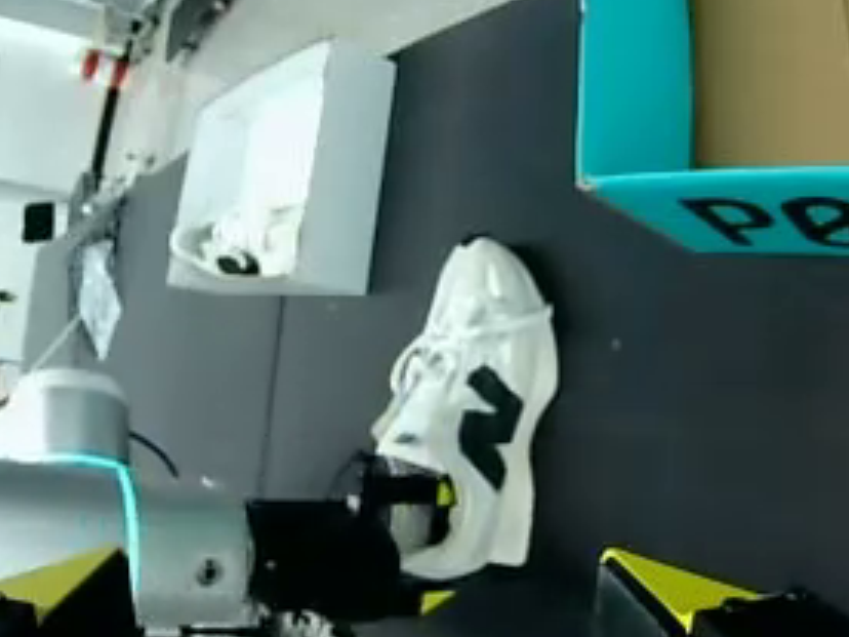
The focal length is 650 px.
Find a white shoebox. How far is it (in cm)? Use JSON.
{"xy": [284, 143], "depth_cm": 90.9}
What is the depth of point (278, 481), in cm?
84.5
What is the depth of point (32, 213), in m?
3.138
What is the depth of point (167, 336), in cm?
122.2
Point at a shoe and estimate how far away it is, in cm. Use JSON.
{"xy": [475, 376], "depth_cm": 50.6}
